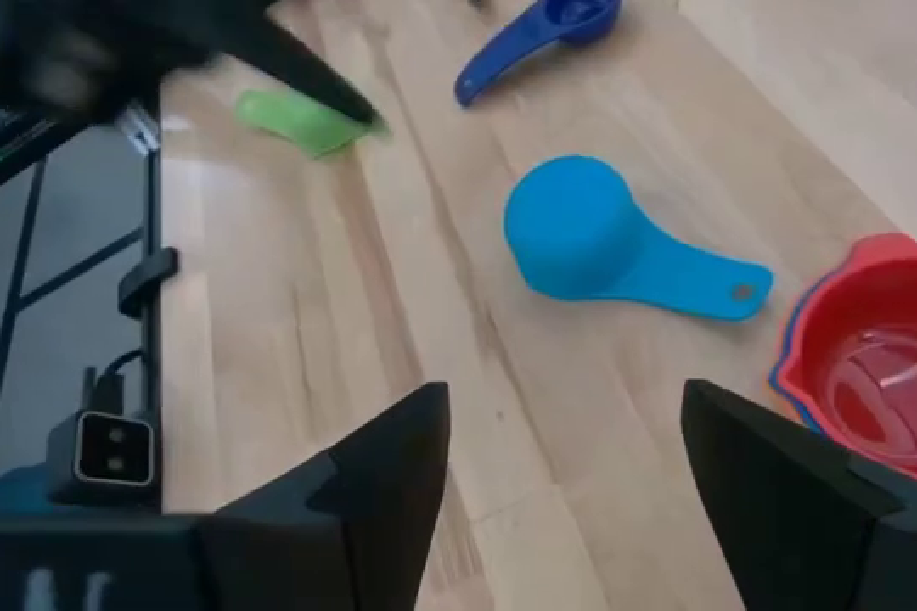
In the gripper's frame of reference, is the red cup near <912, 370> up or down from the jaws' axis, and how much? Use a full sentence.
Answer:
In the gripper's own frame, the vertical correction needed to align with the red cup near <912, 370> is 1.5 inches down.
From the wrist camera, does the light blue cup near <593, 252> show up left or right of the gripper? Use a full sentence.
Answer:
Measured against the claw, the light blue cup near <593, 252> lies right.
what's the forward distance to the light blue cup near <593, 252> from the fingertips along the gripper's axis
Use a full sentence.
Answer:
For the fingertips to be even with the light blue cup near <593, 252>, the arm must advance 6.0 inches.
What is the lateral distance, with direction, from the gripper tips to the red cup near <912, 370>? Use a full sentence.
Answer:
The lateral offset of the red cup near <912, 370> from the gripper fingertips is 5.5 inches right.
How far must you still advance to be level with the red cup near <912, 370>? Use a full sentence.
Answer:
Only counting the approach direction, the red cup near <912, 370> is forward of the fingertip plane by 3.4 inches.
